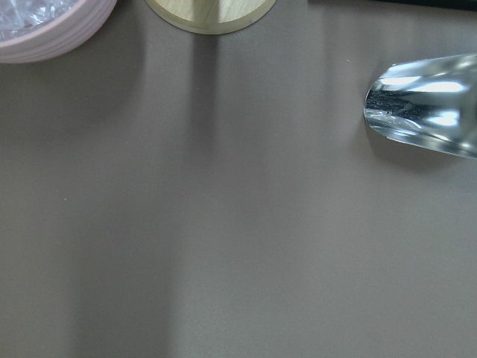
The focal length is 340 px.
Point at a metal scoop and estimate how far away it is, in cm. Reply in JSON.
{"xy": [425, 111], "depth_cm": 31.2}
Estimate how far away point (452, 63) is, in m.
0.31
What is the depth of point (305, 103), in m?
0.33
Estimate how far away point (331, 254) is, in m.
0.32
